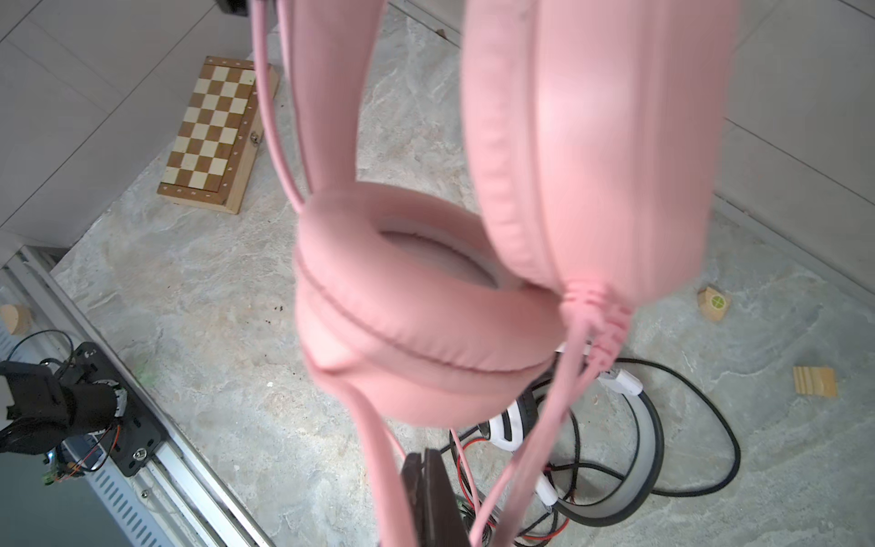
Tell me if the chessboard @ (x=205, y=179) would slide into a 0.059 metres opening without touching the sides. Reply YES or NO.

NO.

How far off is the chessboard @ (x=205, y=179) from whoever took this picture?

Roughly 47.7 centimetres.

